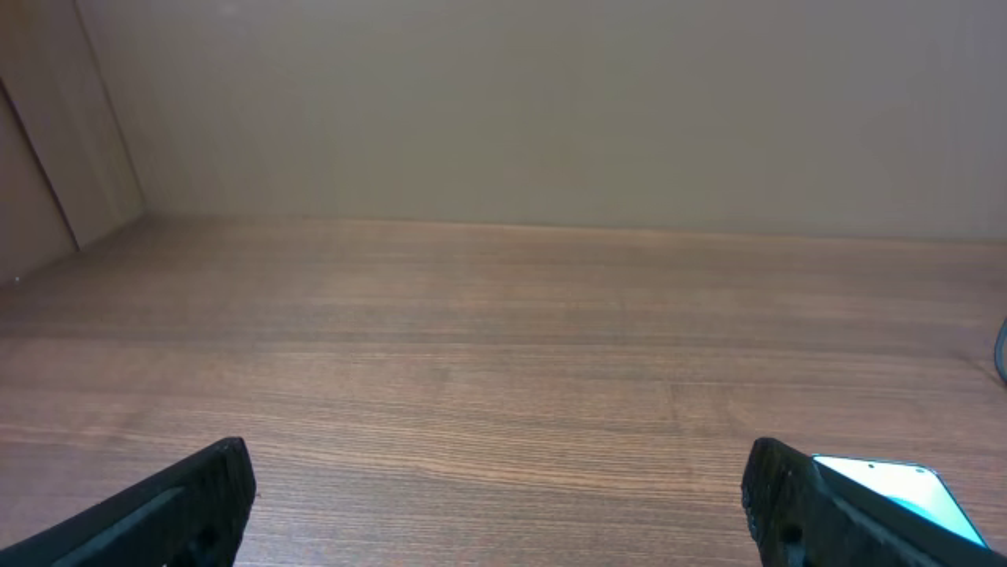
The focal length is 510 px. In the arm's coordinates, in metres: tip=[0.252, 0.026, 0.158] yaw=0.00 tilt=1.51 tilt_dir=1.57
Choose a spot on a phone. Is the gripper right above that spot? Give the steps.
Phone: at (903, 481)
Spot straight below the gripper: below the image
Gap right in the image ≈ 0.232 m
Gap up in the image ≈ 0.132 m
Image right, in the arm's axes = (cos(yaw), sin(yaw)) = (cos(0.00), sin(0.00)) = (1.000, 0.000)
Image up, in the arm's axes = (-sin(yaw), cos(yaw)) = (0.000, 1.000)
Move = gap right × image right + gap up × image up = 0.232 × (1.000, 0.000) + 0.132 × (0.000, 1.000) = (0.232, 0.132) m
New position = tip + move = (0.252, 0.026) + (0.232, 0.132) = (0.484, 0.158) m
Length of the move = √(0.232² + 0.132²) = 0.267 m
Lined up (within 0.02 m)? 0.267 ≥ 0.02, so no
